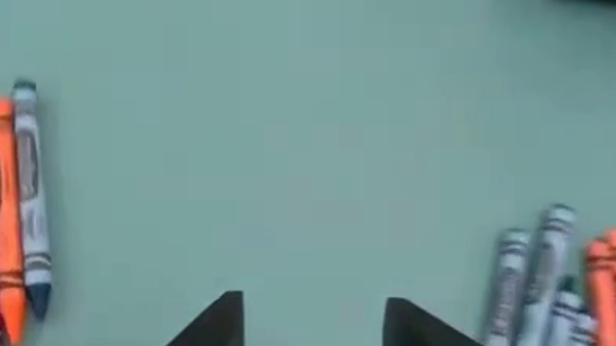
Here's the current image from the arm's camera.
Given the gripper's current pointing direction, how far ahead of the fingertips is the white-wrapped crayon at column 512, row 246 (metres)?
0.097m

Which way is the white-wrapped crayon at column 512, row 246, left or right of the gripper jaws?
Right

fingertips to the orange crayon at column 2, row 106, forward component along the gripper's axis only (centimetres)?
9.7cm

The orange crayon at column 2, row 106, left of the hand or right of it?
Left

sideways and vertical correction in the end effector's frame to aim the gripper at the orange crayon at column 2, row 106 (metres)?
Left by 0.111m; up by 0.034m

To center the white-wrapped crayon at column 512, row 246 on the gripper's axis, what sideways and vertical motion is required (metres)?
Right by 0.088m; down by 0.022m

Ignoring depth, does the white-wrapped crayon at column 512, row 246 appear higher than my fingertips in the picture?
Yes

